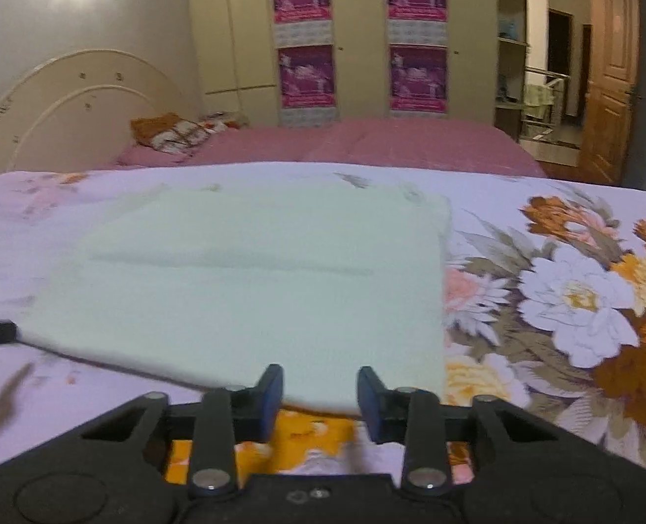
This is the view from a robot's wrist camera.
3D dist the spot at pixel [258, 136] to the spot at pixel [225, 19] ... 1.048 meters
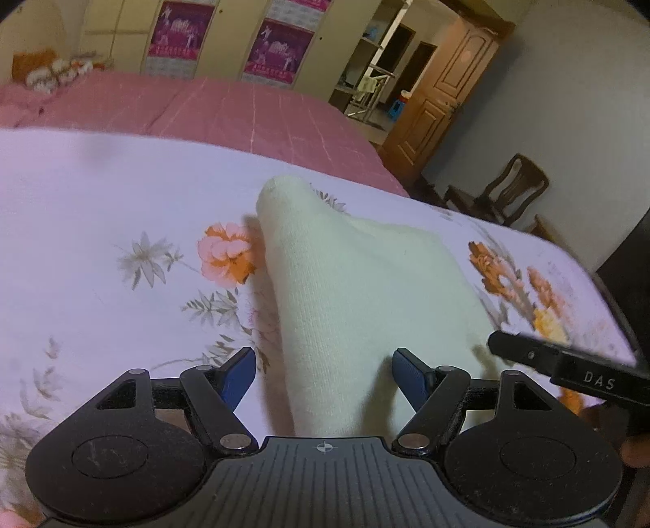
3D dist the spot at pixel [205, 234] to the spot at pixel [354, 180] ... 0.915 meters
